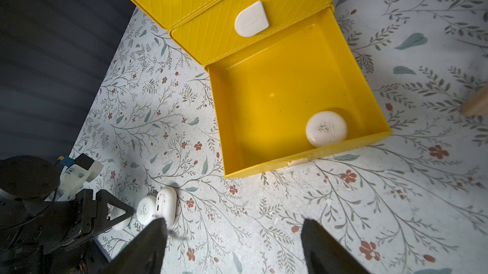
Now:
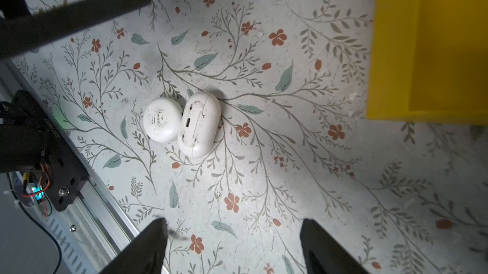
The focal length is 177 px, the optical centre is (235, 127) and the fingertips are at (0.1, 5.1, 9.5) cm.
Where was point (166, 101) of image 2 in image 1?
[148, 197]
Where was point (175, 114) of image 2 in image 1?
[152, 205]
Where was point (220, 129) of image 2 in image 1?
[178, 206]
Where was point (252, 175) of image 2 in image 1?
[198, 231]
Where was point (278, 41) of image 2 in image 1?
[198, 147]
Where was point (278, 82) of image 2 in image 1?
[202, 170]
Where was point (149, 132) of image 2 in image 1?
[140, 220]
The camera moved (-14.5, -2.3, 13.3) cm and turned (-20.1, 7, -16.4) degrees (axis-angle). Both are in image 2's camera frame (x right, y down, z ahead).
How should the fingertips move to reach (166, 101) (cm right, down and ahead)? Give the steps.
Same point in image 1: (148, 197)
Lens distortion: small
Without the rotation = (148, 197) rotated by (20.1, -7, 16.4) degrees = (117, 104)
Disparity in x = 117 - 166 = -49 px
Pixels from centre = 117 - 235 = -118 px
Depth = (focal length * move right - pixels from centre * move ahead) / disparity = (177 * (-14.5) - (-118) * 13.3) / (-49) = (-2566.5 - (-1569.4)) / (-49) = -997.1 / (-49) = 20.3 cm
Right of the camera = (x - centre x) * depth / focal length = (166 - 235) * 20.3 / 177 = -7.9 cm
Down from the camera = (y - centre y) * depth / focal length = (101 - 127) * 20.3 / 177 = -3.0 cm
From the fingertips = (right, down, depth) - fingertips = (-7.9, -3.0, 20.3) - (0.1, 5.1, 9.5) = (-8.0, -8.1, 10.8) cm
If I closed now, would that point be between the fingertips? no
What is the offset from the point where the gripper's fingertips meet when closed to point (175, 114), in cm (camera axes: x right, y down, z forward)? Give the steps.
Same point in image 1: (152, 205)
Lens distortion: small
Without the rotation = (152, 205) rotated by (20.1, -7, 16.4) degrees = (120, 113)
Disparity in x = 120 - 175 = -55 px
Pixels from centre = 120 - 235 = -115 px
Depth = (focal length * move right - pixels from centre * move ahead) / disparity = (177 * (-14.5) - (-115) * 13.3) / (-55) = (-2566.5 - (-1529.5)) / (-55) = -1037 / (-55) = 18.9 cm
Right of the camera = (x - centre x) * depth / focal length = (175 - 235) * 18.9 / 177 = -6.4 cm
Down from the camera = (y - centre y) * depth / focal length = (114 - 127) * 18.9 / 177 = -1.4 cm
From the fingertips = (right, down, depth) - fingertips = (-6.4, -1.4, 18.9) - (0.1, 5.1, 9.5) = (-6.5, -6.5, 9.4) cm
If I closed now, would that point be between the fingertips? no
